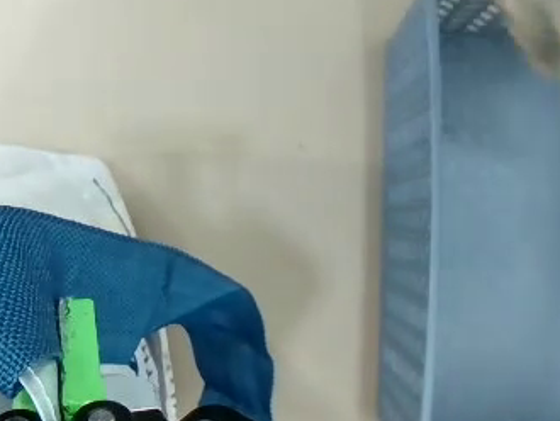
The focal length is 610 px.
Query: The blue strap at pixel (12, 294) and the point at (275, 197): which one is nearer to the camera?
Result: blue strap at pixel (12, 294)
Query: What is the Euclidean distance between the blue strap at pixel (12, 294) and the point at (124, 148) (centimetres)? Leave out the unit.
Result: 21.6
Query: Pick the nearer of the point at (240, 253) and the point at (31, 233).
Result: point at (31, 233)
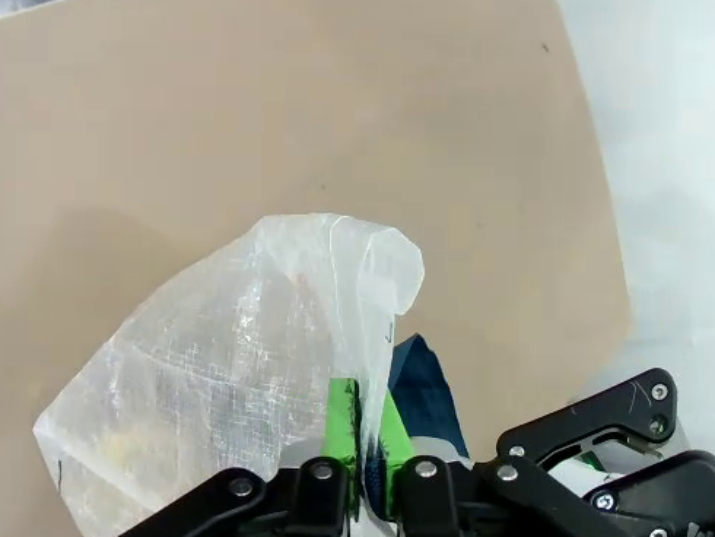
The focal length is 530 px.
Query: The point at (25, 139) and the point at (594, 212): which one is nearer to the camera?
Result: point at (25, 139)
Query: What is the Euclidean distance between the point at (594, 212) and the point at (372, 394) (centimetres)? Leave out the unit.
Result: 63.2
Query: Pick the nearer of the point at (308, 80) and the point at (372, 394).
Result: point at (372, 394)
